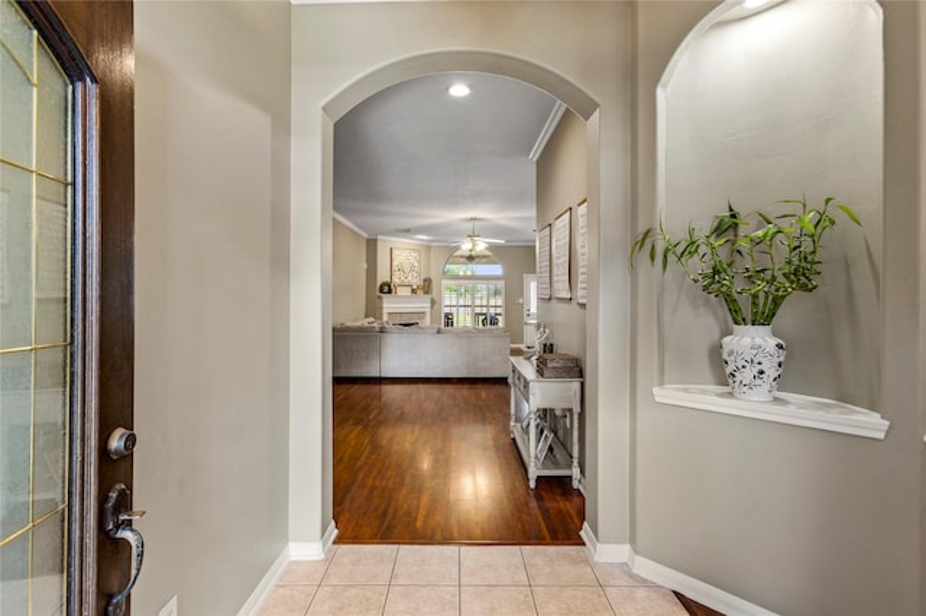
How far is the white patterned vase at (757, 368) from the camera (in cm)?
177.8
